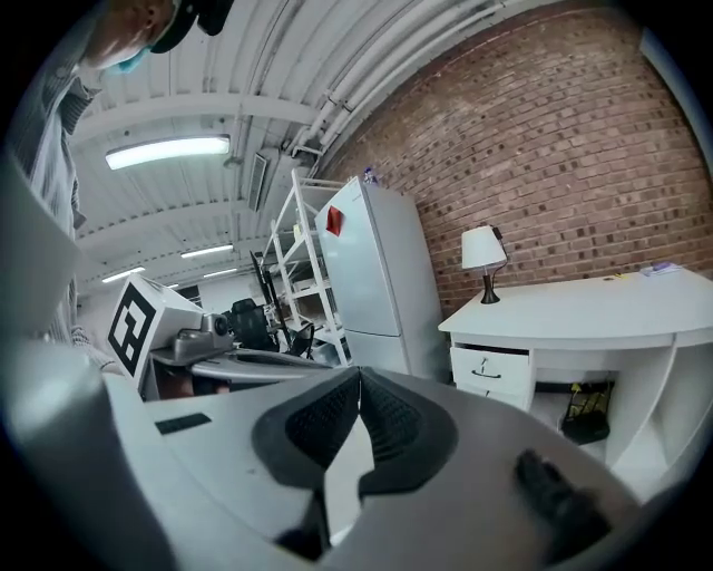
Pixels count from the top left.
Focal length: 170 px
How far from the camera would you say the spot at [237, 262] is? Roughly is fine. about 471 cm
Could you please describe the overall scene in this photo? The photo shows an indoor space with a brick wall on the right and a white ceiling with bright lights and pipes. There is white furniture along with a tall fridge and shelving, and a gripper with dark fingers is in the foreground. Part of a person can be seen at the upper left.
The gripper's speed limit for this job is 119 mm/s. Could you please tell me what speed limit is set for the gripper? The gripper's speed limit is 119 mm/s.
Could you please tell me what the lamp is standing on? The white desk
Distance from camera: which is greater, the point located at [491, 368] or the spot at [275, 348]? the spot at [275, 348]
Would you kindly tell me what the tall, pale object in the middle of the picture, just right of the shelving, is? A fridge
